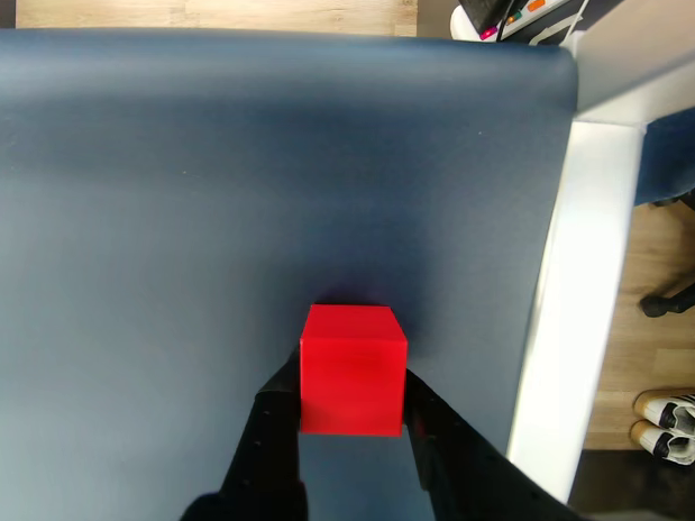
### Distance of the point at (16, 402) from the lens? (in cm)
Depth: 14.0 cm.

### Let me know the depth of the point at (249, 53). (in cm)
I'd estimate 11.8 cm.

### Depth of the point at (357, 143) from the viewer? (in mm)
Its depth is about 126 mm.

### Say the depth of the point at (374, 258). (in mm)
Its depth is about 136 mm.

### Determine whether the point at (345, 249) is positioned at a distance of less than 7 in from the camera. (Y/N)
Y

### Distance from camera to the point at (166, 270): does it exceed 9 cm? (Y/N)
Y

